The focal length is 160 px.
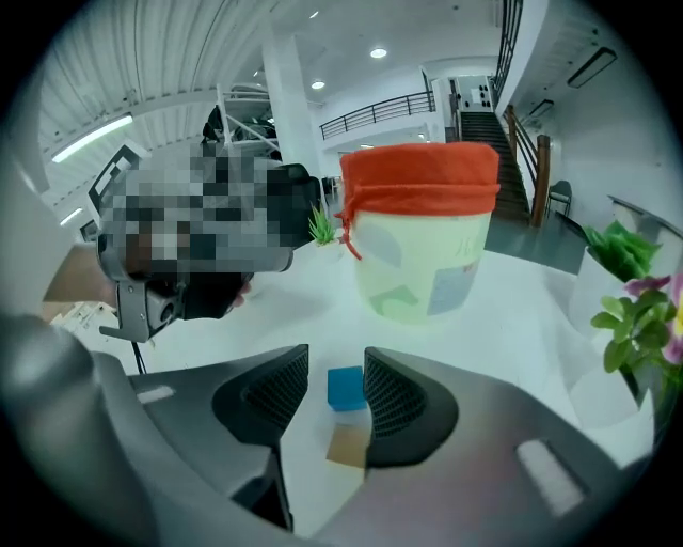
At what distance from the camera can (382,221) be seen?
139 mm

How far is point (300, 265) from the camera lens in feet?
1.215

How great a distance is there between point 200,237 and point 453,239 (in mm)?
190

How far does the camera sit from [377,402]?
87 mm

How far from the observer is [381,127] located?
407.5 cm

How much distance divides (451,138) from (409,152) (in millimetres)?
2763

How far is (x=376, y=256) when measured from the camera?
166 millimetres

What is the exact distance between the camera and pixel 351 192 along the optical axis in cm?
15.2

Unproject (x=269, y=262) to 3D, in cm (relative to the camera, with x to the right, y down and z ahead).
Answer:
(-5.0, -0.4, 11.1)

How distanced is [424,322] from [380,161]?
6.99 inches

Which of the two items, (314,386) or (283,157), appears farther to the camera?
(283,157)

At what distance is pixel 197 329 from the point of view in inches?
8.82

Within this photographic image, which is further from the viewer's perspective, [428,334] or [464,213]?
[428,334]

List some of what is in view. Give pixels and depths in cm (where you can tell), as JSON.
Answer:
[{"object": "blue block", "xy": [346, 387], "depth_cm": 10.9}, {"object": "tan block", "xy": [348, 446]}]

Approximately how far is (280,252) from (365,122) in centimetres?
637.0

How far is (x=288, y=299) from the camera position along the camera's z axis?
26.7cm

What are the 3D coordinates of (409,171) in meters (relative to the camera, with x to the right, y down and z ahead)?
(0.052, -0.072, 0.105)

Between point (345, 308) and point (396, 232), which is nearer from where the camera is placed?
point (396, 232)
